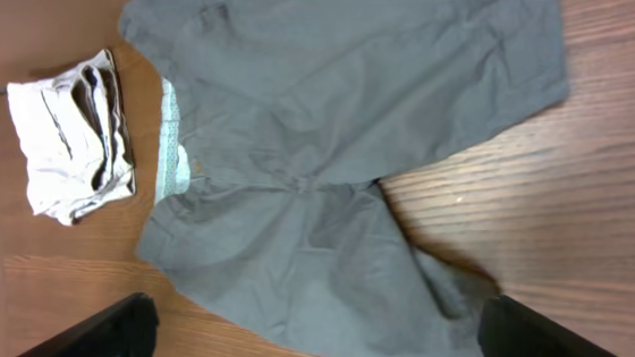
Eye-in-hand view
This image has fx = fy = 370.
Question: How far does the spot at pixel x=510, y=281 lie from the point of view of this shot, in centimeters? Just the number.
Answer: 34

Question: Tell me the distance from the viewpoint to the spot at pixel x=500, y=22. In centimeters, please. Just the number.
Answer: 35

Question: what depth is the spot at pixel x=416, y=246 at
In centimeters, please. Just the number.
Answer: 39

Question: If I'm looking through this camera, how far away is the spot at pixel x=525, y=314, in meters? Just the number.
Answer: 0.08

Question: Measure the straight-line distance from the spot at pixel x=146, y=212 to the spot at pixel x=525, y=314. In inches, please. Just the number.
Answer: 24

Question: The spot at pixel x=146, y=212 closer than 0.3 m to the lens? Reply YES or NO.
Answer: NO.

